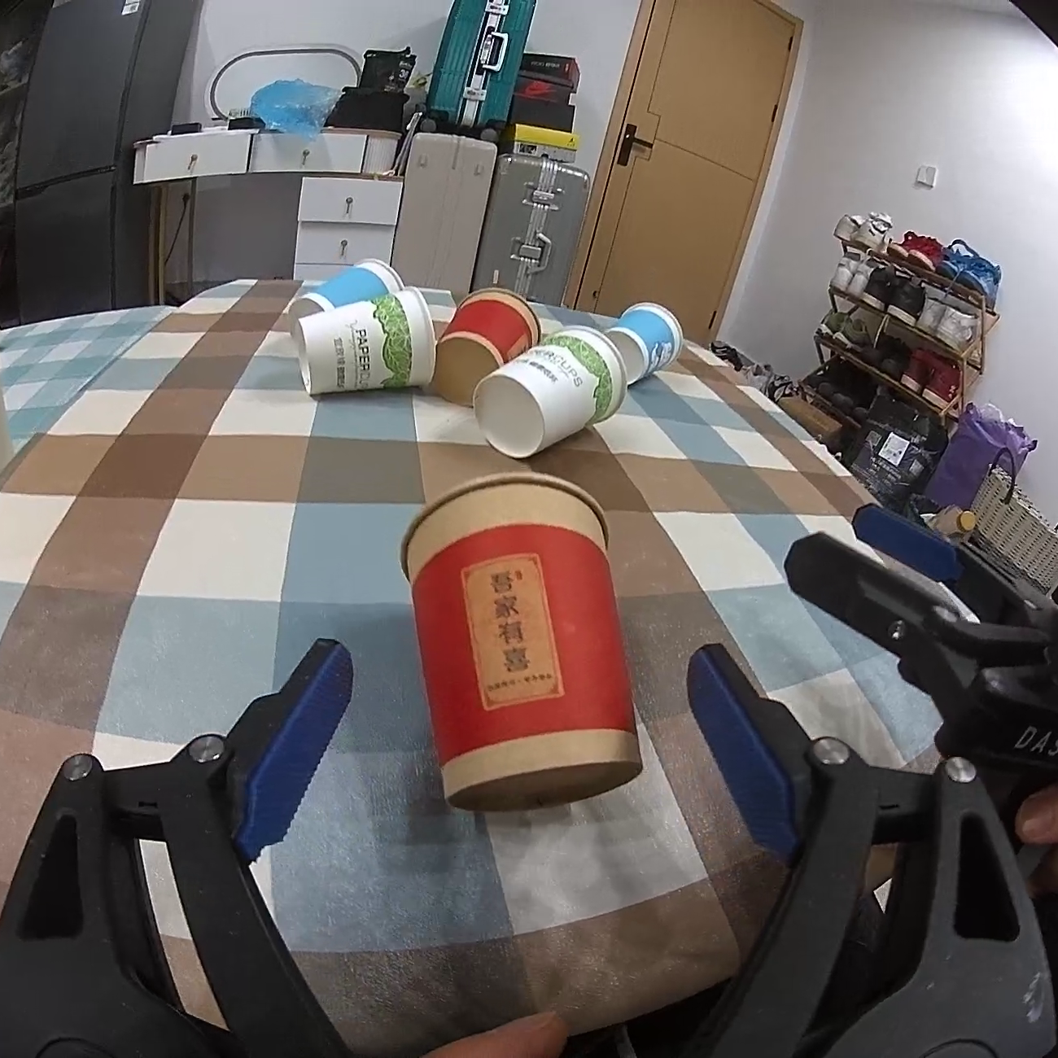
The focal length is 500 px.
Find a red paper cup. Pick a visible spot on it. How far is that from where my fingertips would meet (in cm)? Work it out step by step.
Where the fingertips would meet: at (519, 647), depth ≈ 13.1 cm
Red paper cup: at (506, 563), depth ≈ 12.6 cm
Ahead = object depth - fingertip depth = 12.6 - 13.1 = -0.5 cm
Right of the fingertips ≈ -0.3 cm
Down from the fingertips ≈ -2.3 cm
Straight-line distance = √(ahead² + right² + down²) = √((-0.5)² + (-0.3)² + (-2.3)²) = 2.4 cm
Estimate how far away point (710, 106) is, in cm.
180.7
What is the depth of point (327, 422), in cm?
29.3
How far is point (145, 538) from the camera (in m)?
0.184
